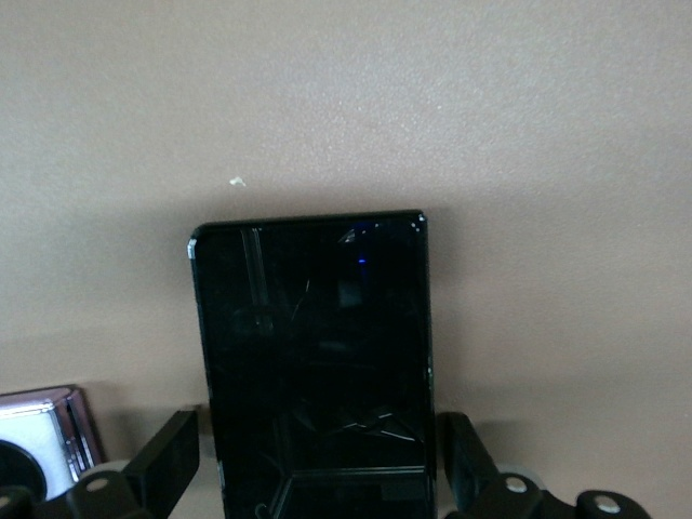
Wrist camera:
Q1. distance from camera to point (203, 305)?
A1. Roughly 5 inches.

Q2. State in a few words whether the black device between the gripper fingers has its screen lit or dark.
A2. dark, with reflections

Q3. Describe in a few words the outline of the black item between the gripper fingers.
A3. rectangle with slightly rounded corners

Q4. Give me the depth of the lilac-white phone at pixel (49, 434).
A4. Roughly 5 inches.

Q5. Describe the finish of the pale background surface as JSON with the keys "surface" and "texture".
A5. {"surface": "pale background", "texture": "finely grained"}

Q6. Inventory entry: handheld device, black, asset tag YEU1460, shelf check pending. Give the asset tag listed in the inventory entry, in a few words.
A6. YEU1460

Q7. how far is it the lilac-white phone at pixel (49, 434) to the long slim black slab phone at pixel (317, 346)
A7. Roughly 4 inches.

